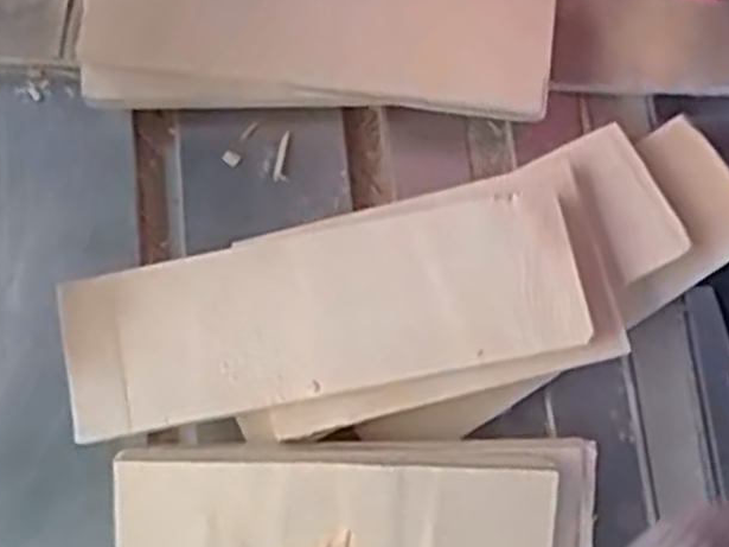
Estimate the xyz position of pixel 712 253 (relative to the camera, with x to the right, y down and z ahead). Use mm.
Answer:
(167, -10, 443)

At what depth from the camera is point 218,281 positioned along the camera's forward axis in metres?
0.40

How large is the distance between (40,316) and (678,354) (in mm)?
313

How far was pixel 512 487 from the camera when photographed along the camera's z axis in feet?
1.27

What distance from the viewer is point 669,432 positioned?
441 millimetres

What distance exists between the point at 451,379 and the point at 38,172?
238 mm

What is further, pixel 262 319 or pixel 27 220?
pixel 27 220

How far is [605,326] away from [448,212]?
3.29 inches

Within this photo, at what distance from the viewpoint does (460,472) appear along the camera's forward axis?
0.39 metres

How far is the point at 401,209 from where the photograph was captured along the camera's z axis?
1.331 feet

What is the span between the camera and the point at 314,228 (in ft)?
1.33

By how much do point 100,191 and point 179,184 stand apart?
41 mm

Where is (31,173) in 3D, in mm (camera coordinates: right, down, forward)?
(-173, -52, 458)

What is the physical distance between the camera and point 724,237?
44.4 centimetres

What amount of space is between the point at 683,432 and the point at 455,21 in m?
0.22

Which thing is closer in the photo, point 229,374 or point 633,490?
point 229,374

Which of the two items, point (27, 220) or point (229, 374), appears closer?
point (229, 374)

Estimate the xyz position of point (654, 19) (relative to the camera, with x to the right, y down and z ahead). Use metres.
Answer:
(0.150, -0.132, 0.474)

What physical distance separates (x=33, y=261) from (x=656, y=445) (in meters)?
0.32

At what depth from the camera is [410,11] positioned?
0.44 metres

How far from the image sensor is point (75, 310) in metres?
0.39
